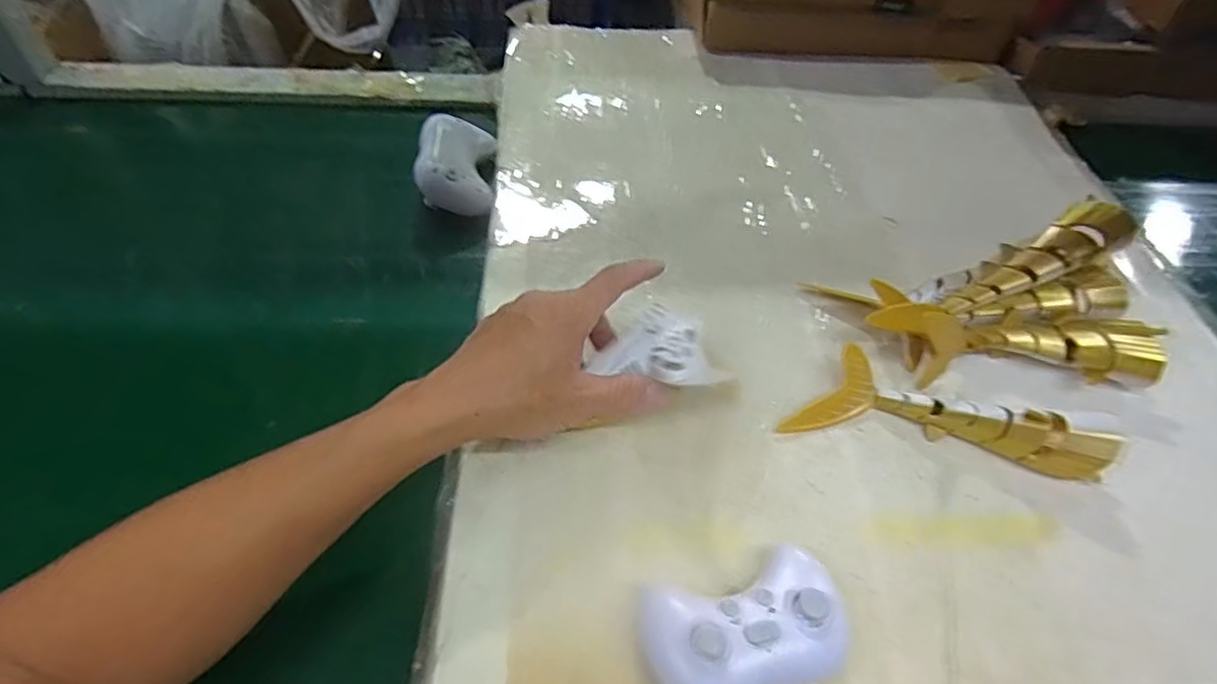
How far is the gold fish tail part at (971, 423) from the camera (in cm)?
45.7
